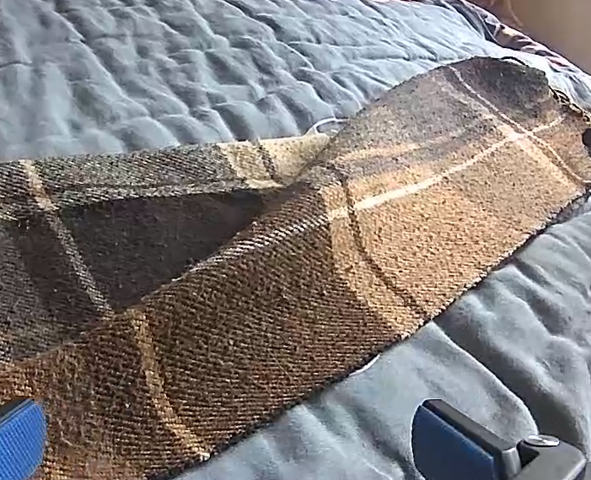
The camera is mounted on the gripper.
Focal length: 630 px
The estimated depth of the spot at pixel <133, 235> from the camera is 26 centimetres.
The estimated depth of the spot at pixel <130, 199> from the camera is 28 centimetres.
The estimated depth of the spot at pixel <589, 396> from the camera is 26 centimetres.
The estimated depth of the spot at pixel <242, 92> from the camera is 43 centimetres.
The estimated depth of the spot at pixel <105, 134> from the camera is 34 centimetres.
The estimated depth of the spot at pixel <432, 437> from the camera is 13 centimetres.
